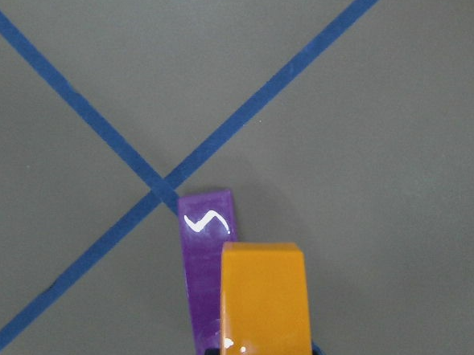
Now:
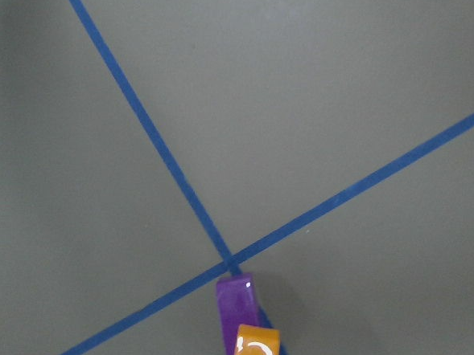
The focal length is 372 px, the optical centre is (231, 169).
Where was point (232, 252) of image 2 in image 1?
[162, 174]
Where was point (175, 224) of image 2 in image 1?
[71, 154]
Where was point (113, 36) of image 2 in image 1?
out of view
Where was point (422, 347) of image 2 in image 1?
[440, 241]
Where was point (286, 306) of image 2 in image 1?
[253, 231]
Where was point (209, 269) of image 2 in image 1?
[135, 206]
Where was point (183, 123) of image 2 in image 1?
[51, 4]
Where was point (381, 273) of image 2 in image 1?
[370, 156]
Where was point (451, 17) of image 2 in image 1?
out of view
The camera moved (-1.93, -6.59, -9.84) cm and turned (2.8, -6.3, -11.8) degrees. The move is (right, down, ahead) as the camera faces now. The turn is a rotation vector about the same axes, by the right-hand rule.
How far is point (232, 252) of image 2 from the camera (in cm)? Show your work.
In image 1: (162, 174)
Lens distortion: small
With the camera's turn undone = (162, 174) rotated by (-2.8, 6.3, 11.8) degrees = (202, 182)
Disparity in y = 182 - 252 = -70 px
Pixels from centre = 182 - 169 = 13 px
Depth = (focal length * move down - pixels from centre * move ahead) / disparity = (372 * (-6.59) - 13 * (-9.84)) / (-70) = (-2451.48 - (-127.92)) / (-70) = -2323.56 / (-70) = 33.2 cm
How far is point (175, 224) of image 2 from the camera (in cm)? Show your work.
In image 1: (71, 154)
Lens distortion: small
With the camera's turn undone = (71, 154) rotated by (-2.8, 6.3, 11.8) degrees = (122, 145)
Disparity in y = 145 - 224 = -79 px
Pixels from centre = 145 - 169 = -24 px
Depth = (focal length * move down - pixels from centre * move ahead) / disparity = (372 * (-6.59) - (-24) * (-9.84)) / (-79) = (-2451.48 - 236.16) / (-79) = -2687.64 / (-79) = 34.0 cm
